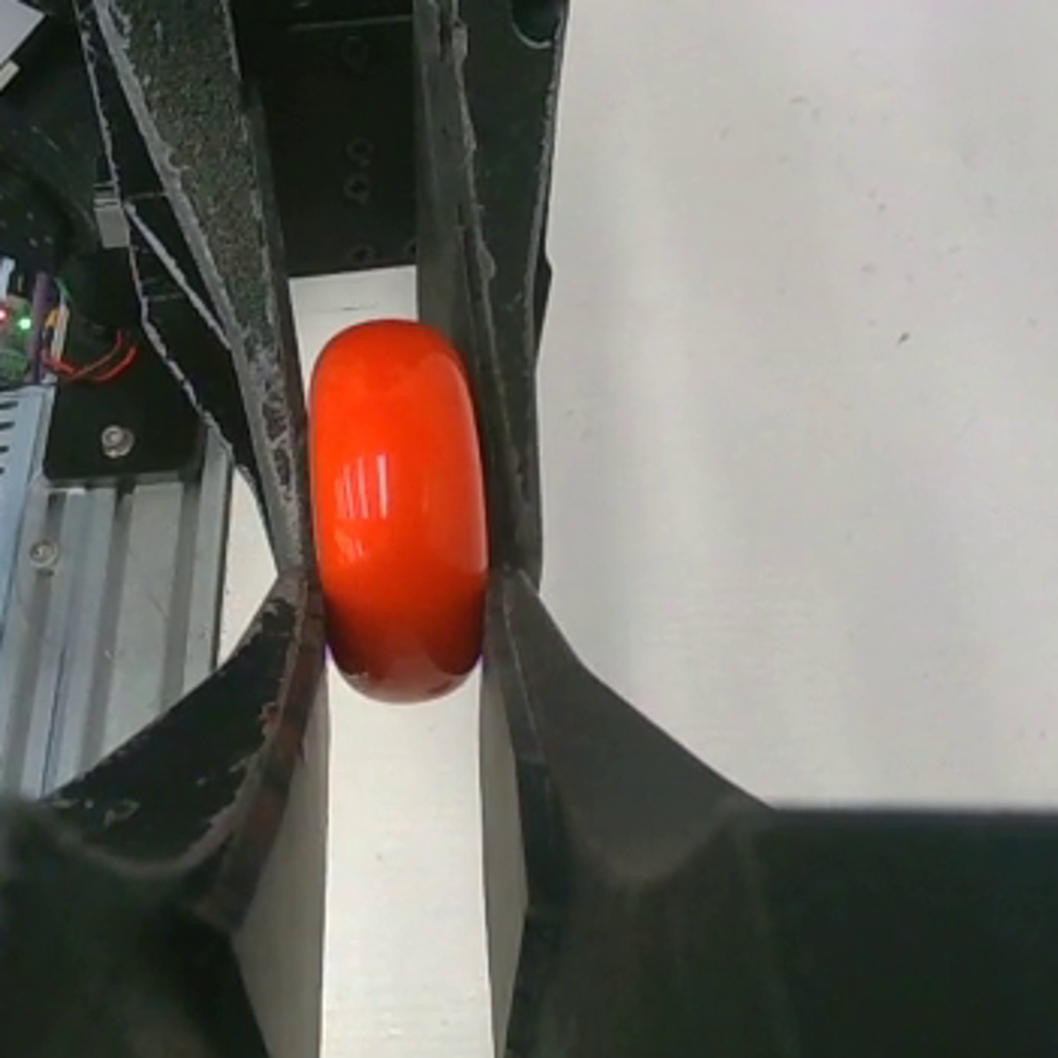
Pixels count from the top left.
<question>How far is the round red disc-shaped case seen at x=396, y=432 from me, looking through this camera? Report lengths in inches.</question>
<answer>roughly 5.2 in</answer>
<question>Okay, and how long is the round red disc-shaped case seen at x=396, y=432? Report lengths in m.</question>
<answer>roughly 0.046 m</answer>
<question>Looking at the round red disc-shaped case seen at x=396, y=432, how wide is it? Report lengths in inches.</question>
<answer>roughly 0.8 in</answer>
